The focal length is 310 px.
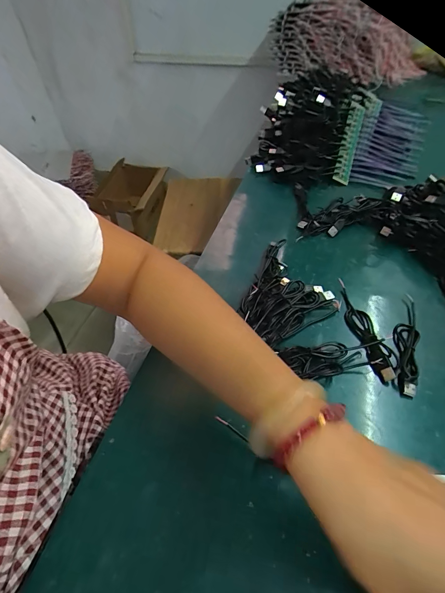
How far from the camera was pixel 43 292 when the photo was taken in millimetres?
235

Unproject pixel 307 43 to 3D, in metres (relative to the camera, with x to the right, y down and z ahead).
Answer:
(0.234, -0.700, 0.867)

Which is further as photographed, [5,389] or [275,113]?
[275,113]

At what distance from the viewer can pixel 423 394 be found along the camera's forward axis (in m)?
0.326

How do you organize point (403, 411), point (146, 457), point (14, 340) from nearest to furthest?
point (14, 340) < point (146, 457) < point (403, 411)

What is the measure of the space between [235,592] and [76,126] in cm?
191.8

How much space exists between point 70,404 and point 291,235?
1.225 ft

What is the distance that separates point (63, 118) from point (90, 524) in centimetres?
186.8

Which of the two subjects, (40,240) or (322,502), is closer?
(322,502)

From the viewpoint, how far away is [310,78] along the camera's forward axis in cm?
59.6

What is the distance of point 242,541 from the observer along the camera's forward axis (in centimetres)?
24.5

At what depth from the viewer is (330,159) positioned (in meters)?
0.563

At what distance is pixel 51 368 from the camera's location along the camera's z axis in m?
0.397

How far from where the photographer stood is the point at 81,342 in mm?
557

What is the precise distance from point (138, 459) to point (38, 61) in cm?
185.5

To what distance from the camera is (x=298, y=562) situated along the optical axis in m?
0.238

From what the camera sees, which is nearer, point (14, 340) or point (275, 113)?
point (14, 340)

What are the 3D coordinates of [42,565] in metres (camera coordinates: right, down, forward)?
(-0.134, 0.200, 0.234)

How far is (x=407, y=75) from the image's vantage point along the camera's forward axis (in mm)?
905

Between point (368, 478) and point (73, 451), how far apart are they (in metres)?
0.295

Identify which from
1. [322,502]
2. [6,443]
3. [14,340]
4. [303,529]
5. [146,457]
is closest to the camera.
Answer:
[322,502]

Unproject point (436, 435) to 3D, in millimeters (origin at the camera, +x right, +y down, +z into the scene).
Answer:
(207, 134, 303)

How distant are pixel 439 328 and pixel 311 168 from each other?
0.345m
